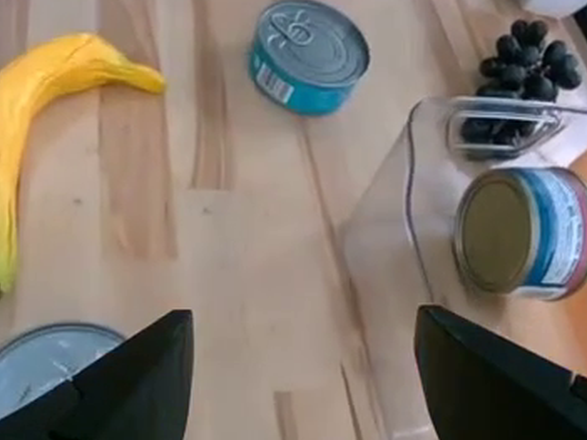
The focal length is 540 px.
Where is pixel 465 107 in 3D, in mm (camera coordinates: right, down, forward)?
(94, -61, 308)

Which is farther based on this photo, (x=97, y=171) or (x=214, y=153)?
(x=214, y=153)

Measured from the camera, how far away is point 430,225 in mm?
390

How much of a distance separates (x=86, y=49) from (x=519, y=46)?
1.153ft

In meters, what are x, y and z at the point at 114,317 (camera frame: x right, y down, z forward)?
(-0.095, 0.051, 0.282)

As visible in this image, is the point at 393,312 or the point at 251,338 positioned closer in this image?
the point at 251,338

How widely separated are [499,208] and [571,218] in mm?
40

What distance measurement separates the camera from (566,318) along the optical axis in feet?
1.269

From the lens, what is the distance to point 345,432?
0.294 meters

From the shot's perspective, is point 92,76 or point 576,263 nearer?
point 576,263

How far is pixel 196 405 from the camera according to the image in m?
0.274

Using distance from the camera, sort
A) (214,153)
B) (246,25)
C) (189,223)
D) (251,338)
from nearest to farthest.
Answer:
1. (251,338)
2. (189,223)
3. (214,153)
4. (246,25)

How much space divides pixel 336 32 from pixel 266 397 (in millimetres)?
266

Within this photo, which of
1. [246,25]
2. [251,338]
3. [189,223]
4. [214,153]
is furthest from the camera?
[246,25]

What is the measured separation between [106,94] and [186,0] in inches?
4.62

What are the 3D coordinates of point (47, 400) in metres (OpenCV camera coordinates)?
(-0.031, 0.022, 0.065)

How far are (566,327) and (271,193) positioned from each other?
8.86 inches

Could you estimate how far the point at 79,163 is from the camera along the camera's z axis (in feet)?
1.049

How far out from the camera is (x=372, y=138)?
414 mm

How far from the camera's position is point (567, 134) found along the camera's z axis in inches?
19.47

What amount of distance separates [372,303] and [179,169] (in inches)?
5.77

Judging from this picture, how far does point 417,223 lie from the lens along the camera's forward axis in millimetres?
387

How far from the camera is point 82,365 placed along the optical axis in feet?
0.778
